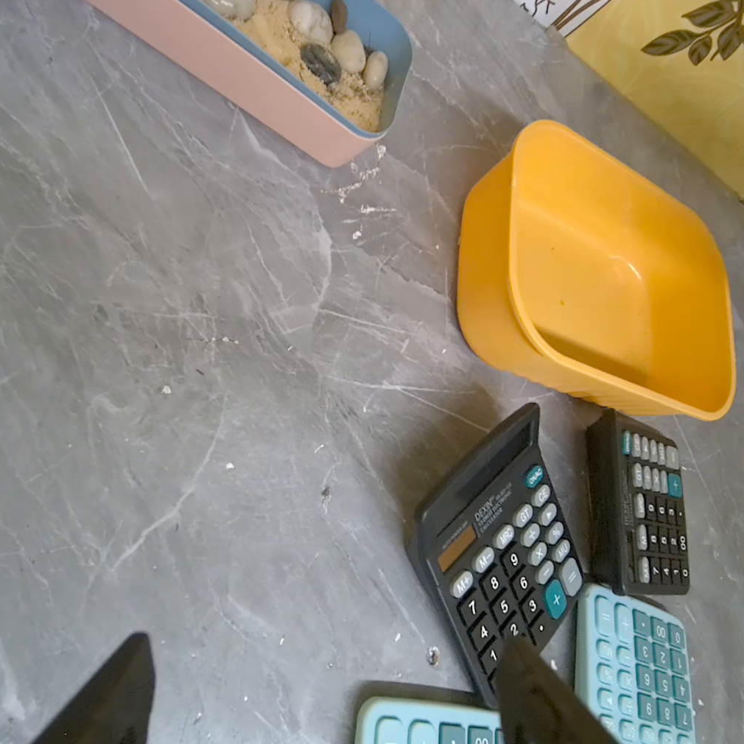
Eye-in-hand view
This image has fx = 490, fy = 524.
**Along the approach axis, how far is the yellow storage box at (591, 278) ahead of the jaws in centimetres? Digits only.**
35.9

**Should the TCP slide left or right to align with the yellow storage box at (591, 278)?**
right

